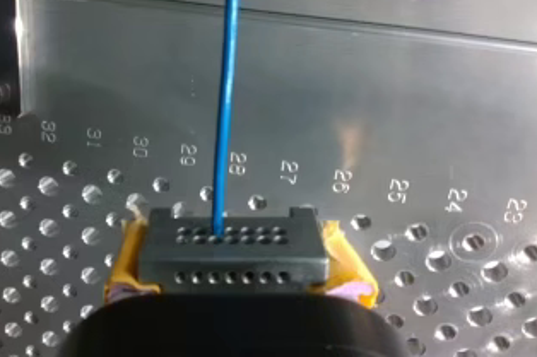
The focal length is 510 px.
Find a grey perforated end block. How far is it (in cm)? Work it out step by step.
Position in the image: (267, 257)
Edges: (141, 250), (324, 250)
Apparent size = 324 − 141 = 183 px
True size ≈ 3.9 cm
Depth = focal length × true size ÷ apparent size = 510 × 3.9 ÷ 183 = 10.9 cm
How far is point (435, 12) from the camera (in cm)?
16.6
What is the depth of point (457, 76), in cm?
17.1
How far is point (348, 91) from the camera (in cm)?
18.1
